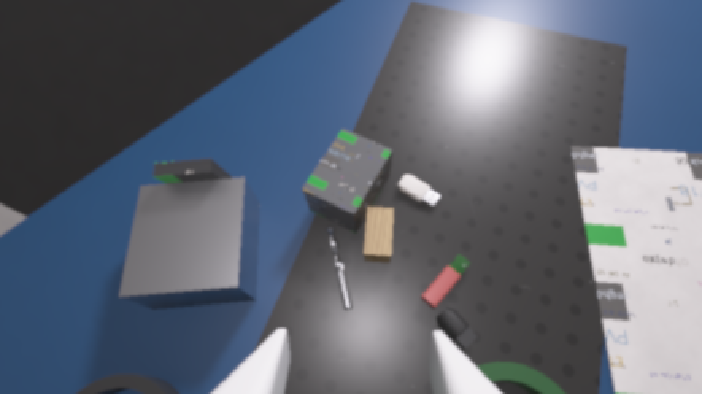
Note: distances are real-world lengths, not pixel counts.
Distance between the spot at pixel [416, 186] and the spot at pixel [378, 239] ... 3 in
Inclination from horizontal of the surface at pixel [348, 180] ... 0°
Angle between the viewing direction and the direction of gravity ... 27°
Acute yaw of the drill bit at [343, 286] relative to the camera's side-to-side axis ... 77°
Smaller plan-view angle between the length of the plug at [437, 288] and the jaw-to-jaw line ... 48°
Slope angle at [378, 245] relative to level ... 1°
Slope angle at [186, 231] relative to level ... 0°
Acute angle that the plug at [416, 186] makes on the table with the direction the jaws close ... 35°
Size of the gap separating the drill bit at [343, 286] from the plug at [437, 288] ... 2 in
